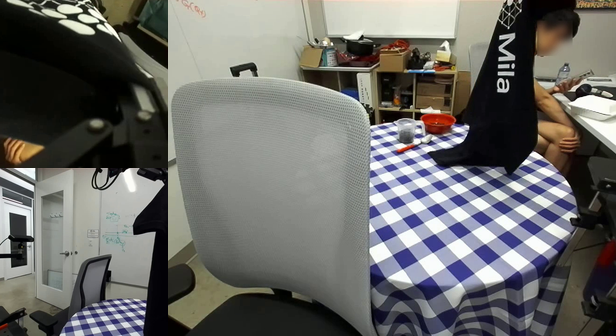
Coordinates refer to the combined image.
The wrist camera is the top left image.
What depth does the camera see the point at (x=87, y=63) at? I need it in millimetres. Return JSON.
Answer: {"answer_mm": 172}
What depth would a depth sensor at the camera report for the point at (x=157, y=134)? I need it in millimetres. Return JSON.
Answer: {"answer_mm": 119}
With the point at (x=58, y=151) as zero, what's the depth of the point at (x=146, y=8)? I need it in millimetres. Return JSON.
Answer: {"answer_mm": 2030}
